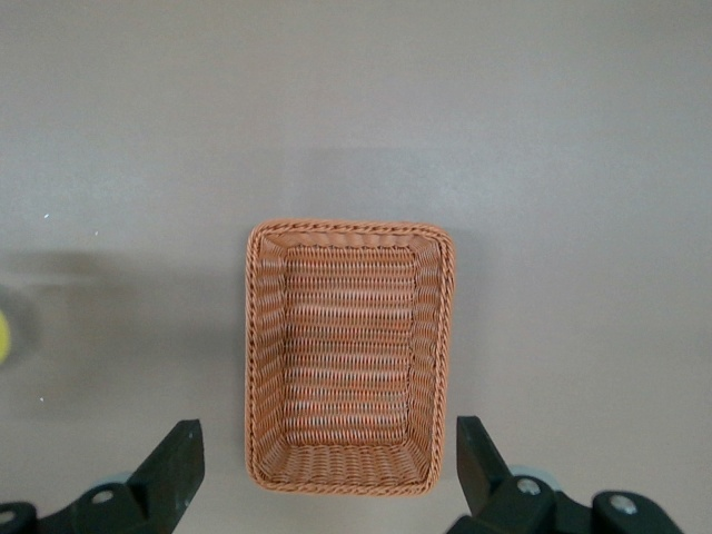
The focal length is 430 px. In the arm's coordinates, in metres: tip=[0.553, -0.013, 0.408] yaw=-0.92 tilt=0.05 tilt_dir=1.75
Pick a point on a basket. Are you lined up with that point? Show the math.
Basket: at (349, 299)
Spot straight below the gripper: (361, 285)
Gap right in the picture: about -0.015 m
Gap up in the picture: about -0.018 m
Picture right, in the arm's axes = (cos(yaw), sin(yaw)) = (cos(-0.92), sin(-0.92)) = (0.606, -0.796)
Picture up, in the arm's axes = (-sin(yaw), cos(yaw)) = (0.796, 0.606)
Move = gap right * picture right + gap up * picture up = -0.015 * (0.606, -0.796) + (-0.018) * (0.796, 0.606) = (-0.023, 0.001) m
Target = tip + move = (0.553, -0.013) + (-0.023, 0.001) = (0.530, -0.012) m
Length of the move = sqrt((-0.023)^2 + 0.001^2) = 0.023 m
Lined up (within 0.02 m)? 0.023 >= 0.02, so no
